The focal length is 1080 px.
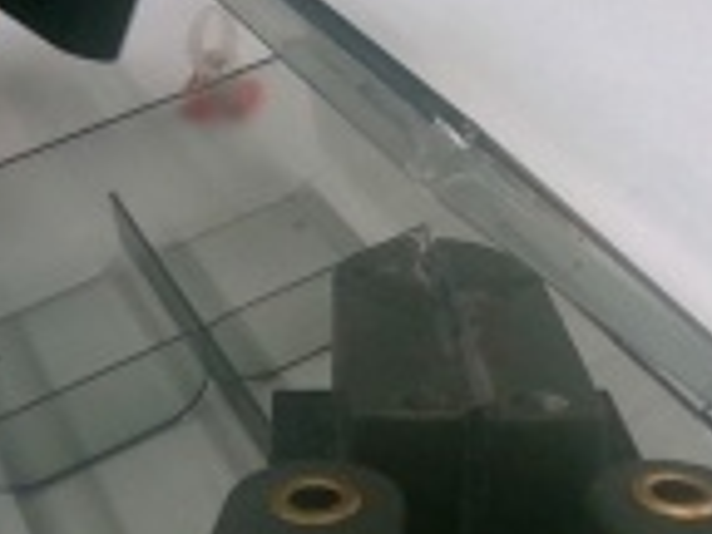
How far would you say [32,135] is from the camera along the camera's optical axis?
34.5 centimetres

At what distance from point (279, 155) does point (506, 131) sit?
68 millimetres

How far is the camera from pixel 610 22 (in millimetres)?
363

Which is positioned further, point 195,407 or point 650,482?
point 195,407

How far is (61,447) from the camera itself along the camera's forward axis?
24.4 cm

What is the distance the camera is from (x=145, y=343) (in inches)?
10.50

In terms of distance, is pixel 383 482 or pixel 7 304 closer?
pixel 383 482

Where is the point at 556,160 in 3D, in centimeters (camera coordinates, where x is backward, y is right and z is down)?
(-31.1, 5.7, -3.0)

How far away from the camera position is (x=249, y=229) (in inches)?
11.63

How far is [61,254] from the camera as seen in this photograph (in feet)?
0.958

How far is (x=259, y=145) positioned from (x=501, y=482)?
25.0 centimetres

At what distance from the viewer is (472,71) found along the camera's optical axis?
34.9 centimetres

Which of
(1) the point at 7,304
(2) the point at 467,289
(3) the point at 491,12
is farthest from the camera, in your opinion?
(3) the point at 491,12

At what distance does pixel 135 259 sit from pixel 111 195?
2.9cm

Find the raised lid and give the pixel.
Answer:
(491, 195)

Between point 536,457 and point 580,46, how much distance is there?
292mm

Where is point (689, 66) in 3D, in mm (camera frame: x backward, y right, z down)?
(-339, 104, -62)

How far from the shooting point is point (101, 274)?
11.26 inches
